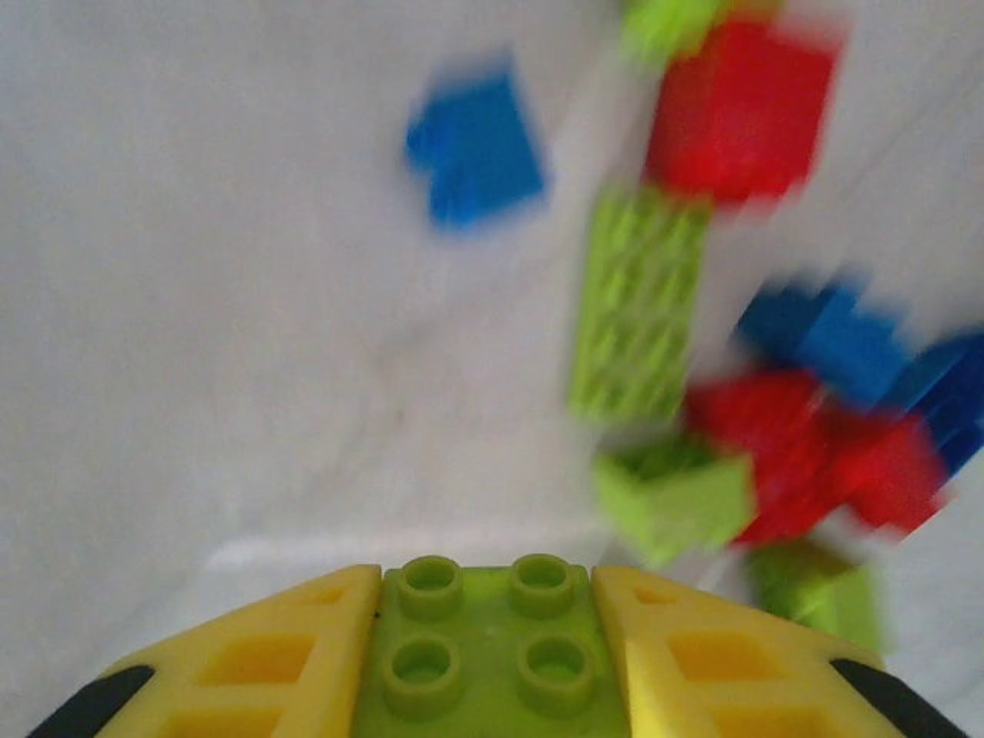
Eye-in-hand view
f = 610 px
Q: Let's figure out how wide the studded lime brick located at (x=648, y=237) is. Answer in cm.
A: 3.1 centimetres
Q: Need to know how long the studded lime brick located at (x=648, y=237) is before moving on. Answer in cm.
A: 6.4 centimetres
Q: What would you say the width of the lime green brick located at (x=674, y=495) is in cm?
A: 4.0 centimetres
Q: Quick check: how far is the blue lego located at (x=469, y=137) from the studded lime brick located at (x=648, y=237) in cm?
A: 6.0 centimetres
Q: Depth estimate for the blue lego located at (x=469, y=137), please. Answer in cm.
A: 13.0 centimetres
